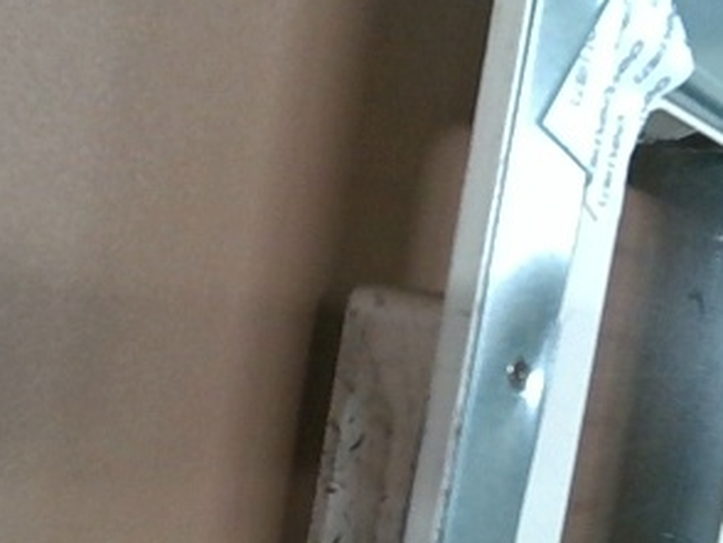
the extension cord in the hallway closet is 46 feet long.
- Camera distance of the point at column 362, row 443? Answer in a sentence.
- Looking through the camera, the point at column 362, row 443 is about 0.164 metres away.
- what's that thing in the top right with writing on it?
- a white printed label or tape
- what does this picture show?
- it's a blurry close-up of a shiny metal frame next to a plain brown surface, with a worn, pale wood-like piece behind the frame.
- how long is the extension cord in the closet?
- it's 46 feet long.
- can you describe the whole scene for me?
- a plain brown surface fills the left side, and a shiny silver frame runs steeply up the right side. a worn, pale piece with a rounded corner sticks out from behind the frame near the bottom. the far right has a darker panel, and the whole shot is a bit blurry.
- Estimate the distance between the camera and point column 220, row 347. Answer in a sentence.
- The camera is separated from point column 220, row 347 by 0.166 metres.
